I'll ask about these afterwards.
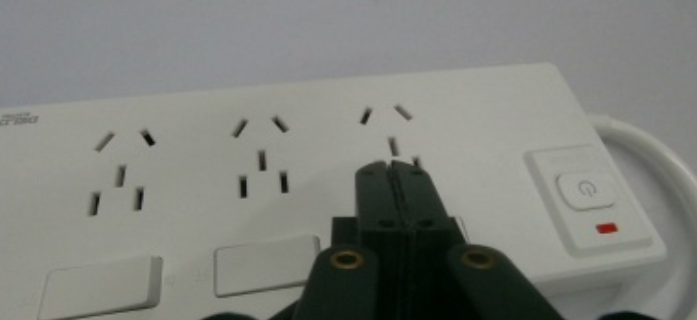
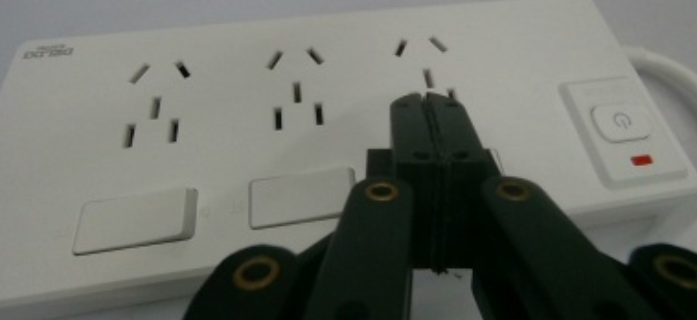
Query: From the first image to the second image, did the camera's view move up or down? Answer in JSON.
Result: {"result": "down"}
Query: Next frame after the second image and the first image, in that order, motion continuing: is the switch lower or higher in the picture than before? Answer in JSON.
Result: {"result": "lower"}
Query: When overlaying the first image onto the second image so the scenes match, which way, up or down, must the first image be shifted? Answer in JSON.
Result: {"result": "up"}
